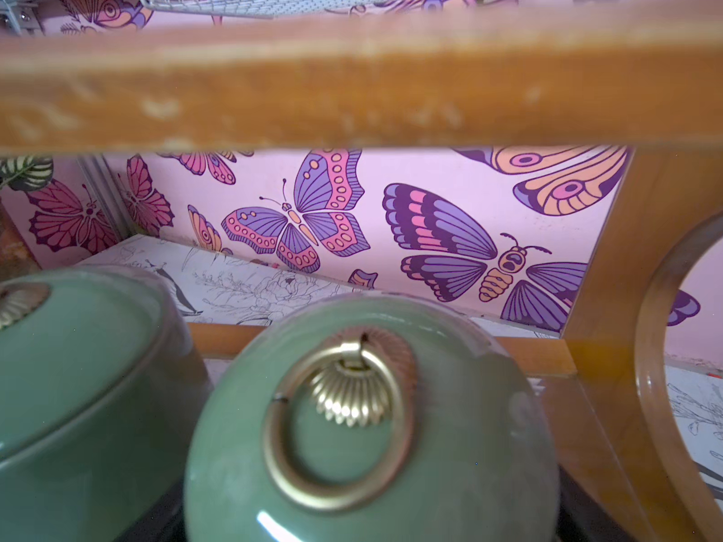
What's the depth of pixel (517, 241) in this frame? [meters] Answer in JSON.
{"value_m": 0.376}

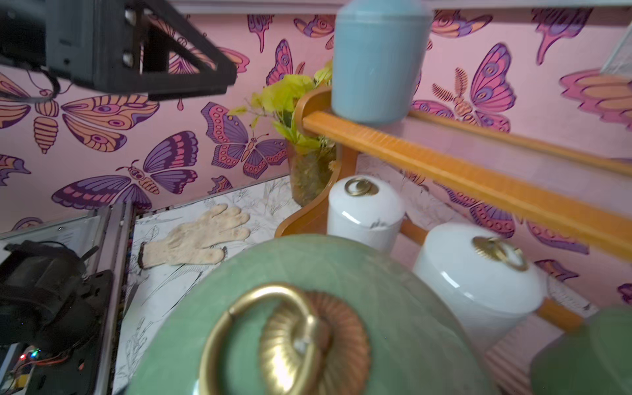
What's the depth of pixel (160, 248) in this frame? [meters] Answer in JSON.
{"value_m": 0.453}

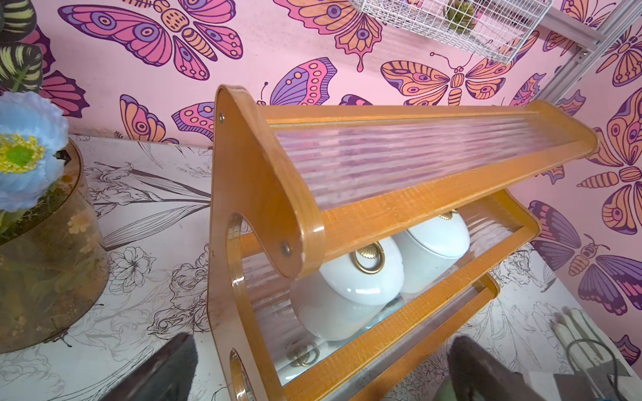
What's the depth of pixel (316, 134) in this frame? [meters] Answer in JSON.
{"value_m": 0.169}

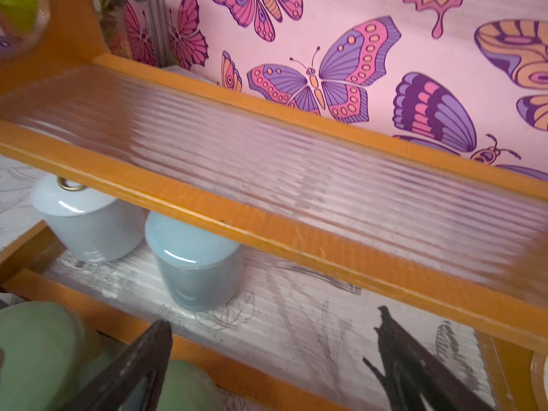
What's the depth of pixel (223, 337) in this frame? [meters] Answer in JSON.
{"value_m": 0.228}

